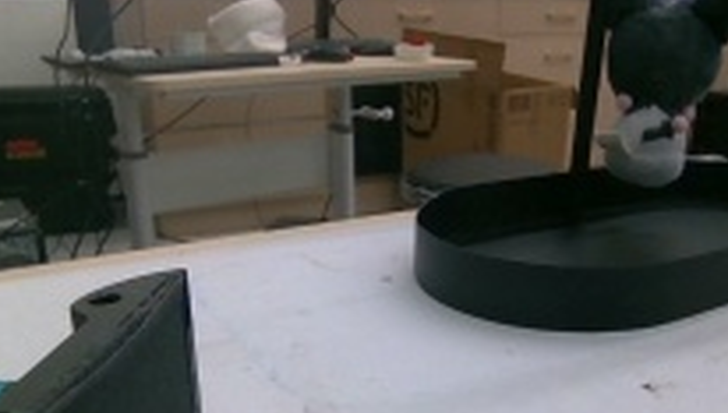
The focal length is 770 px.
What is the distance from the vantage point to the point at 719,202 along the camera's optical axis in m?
0.541

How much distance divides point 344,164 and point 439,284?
1.541 metres

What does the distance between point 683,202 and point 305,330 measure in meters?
0.335

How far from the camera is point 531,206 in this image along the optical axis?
51.0 centimetres

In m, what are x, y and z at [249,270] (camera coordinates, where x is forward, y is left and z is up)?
(0.443, 0.064, -0.037)

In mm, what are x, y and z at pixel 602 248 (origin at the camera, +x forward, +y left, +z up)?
(470, -150, -27)

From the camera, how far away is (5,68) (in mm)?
2613

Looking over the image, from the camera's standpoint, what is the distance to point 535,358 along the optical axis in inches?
12.51

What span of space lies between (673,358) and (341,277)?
18.4 centimetres

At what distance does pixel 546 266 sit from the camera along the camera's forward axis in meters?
0.335

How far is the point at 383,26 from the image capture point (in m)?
2.247

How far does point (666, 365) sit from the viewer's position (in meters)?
0.307

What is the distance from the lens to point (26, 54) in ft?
8.611

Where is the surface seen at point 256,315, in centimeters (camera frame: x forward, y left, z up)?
(37.5, 5.1, -5.4)

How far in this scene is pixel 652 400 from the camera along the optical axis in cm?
27.9

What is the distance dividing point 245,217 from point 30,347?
1.740 meters

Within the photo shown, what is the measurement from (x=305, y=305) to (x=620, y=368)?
158 mm
